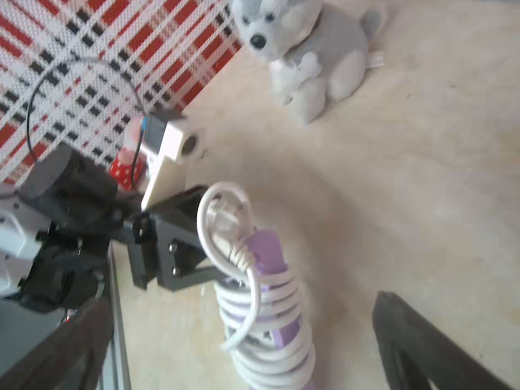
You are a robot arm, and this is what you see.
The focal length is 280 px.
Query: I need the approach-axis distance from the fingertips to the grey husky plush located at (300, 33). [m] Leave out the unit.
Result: 0.305
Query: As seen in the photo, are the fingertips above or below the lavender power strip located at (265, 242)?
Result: below
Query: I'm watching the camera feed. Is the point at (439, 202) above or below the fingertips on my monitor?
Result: above
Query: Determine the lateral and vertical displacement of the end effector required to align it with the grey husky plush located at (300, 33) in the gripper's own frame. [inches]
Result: 2.8 right; 2.8 up
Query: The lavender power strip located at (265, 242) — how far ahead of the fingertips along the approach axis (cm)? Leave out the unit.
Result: 11.4
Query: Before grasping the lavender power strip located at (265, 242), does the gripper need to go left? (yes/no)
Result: no
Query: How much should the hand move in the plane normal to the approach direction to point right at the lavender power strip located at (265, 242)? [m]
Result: 0.020 right; 0.068 down
